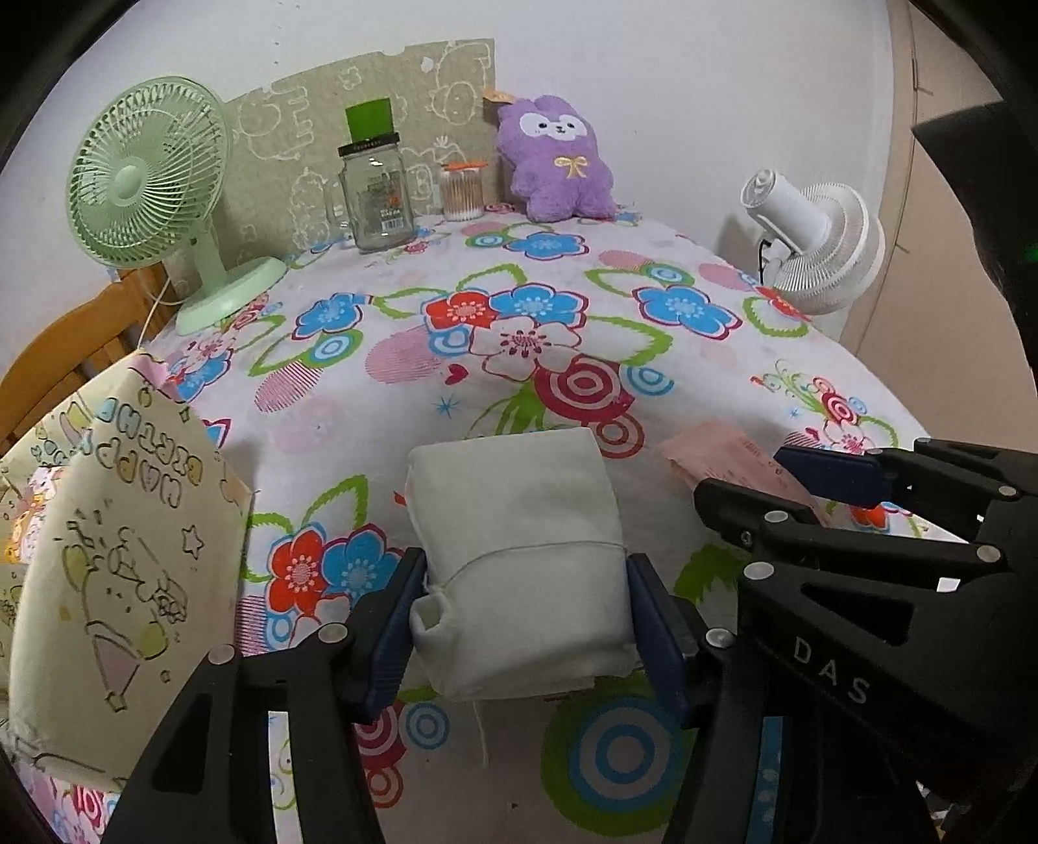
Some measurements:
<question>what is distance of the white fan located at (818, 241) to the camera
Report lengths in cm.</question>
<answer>I'd estimate 47.5 centimetres.</answer>
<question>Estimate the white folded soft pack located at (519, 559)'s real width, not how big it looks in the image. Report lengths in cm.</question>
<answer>I'd say 5.5 centimetres.</answer>
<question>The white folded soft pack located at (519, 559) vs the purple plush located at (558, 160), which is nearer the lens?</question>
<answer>I'd say the white folded soft pack.</answer>
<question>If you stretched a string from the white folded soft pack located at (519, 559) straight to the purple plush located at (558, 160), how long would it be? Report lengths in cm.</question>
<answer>Somewhere around 48.3 centimetres.</answer>
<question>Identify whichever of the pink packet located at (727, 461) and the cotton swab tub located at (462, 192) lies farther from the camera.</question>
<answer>Farther: the cotton swab tub</answer>
